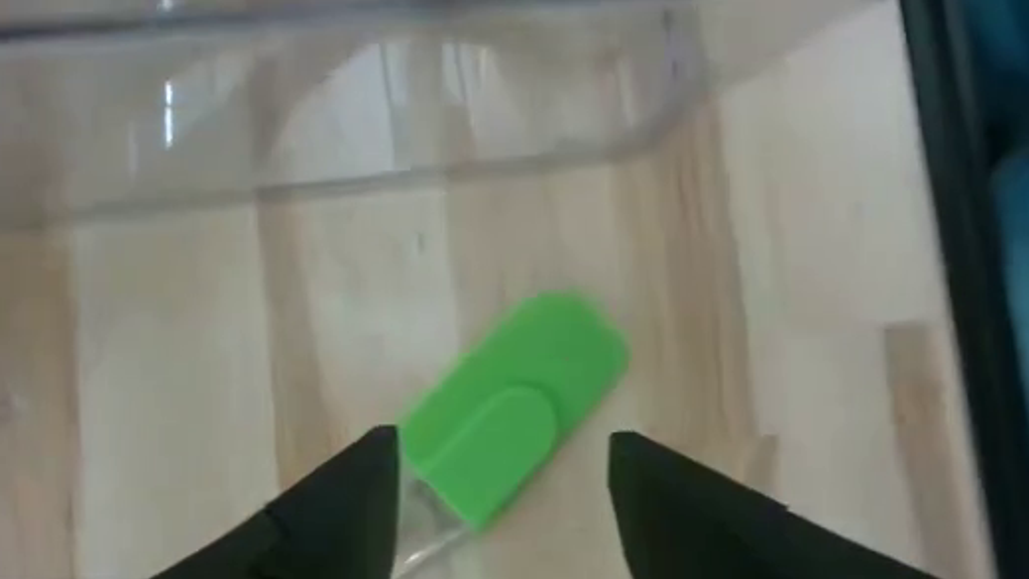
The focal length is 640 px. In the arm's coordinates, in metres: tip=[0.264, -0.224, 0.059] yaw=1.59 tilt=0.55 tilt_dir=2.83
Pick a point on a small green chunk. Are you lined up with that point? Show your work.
Small green chunk: at (514, 427)
Spot straight below the gripper: (447, 455)
Offset right in the picture: about 0.017 m
Offset up in the picture: about 0.007 m
Picture right, in the arm's axes = (cos(yaw), sin(yaw)) = (cos(1.59), sin(1.59)) = (-0.019, 1.000)
Picture up, in the arm's axes = (-sin(yaw), cos(yaw)) = (-1.000, -0.019)
Move = offset right * picture right + offset up * picture up = 0.017 * (-0.019, 1.000) + 0.007 * (-1.000, -0.019) = (-0.007, 0.017) m
New position = tip + move = (0.264, -0.224) + (-0.007, 0.017) = (0.257, -0.207) m
Distance to move = sqrt((-0.007)^2 + 0.017^2) = 0.018 m
Lined up (within 0.02 m)? 0.018 < 0.02, so yes
